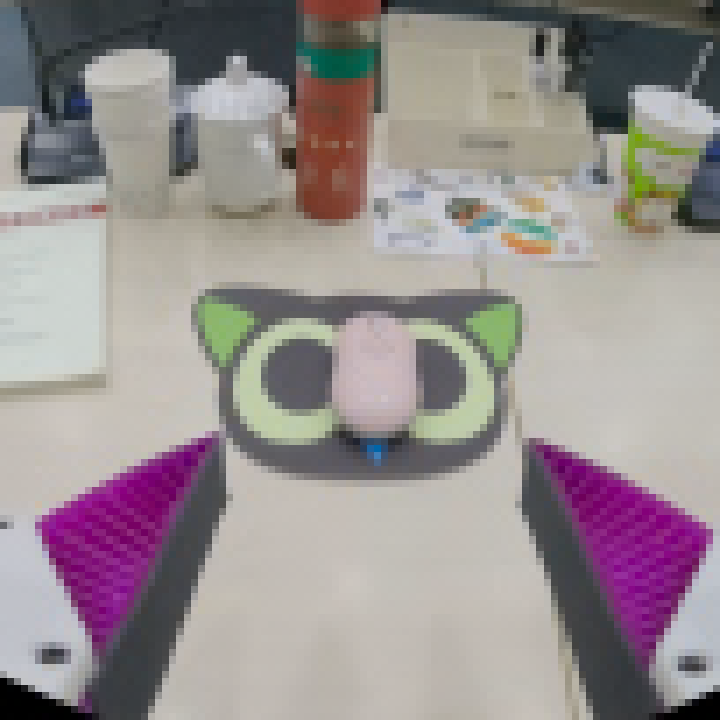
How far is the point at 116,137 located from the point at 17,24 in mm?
3459

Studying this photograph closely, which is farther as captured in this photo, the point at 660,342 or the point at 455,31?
the point at 455,31

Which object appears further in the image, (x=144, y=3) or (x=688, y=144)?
(x=144, y=3)

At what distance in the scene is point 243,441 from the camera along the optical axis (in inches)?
15.53

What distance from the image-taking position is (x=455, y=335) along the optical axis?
1.527 ft

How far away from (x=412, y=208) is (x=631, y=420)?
286mm

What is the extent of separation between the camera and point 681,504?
14.63 inches

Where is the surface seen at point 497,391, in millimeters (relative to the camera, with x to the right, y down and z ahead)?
(96, 25, 431)

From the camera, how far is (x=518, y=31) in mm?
624

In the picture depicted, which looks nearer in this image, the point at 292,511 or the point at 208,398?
the point at 292,511

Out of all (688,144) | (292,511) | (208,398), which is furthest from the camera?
(688,144)

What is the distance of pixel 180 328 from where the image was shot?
1.491ft

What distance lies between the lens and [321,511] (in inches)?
14.47

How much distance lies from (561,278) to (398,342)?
0.185 m

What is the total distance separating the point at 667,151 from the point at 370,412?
0.355 meters

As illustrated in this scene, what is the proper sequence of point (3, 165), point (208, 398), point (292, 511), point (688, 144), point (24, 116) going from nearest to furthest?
point (292, 511), point (208, 398), point (688, 144), point (3, 165), point (24, 116)

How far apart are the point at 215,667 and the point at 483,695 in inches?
5.53

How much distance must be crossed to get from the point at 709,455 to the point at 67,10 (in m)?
2.128

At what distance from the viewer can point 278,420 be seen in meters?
0.407

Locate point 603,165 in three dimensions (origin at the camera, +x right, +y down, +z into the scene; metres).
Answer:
(0.283, -0.214, 0.650)

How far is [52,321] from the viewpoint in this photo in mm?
432

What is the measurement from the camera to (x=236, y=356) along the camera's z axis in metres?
0.440

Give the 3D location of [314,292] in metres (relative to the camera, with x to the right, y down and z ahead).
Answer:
(-0.036, -0.052, 0.488)
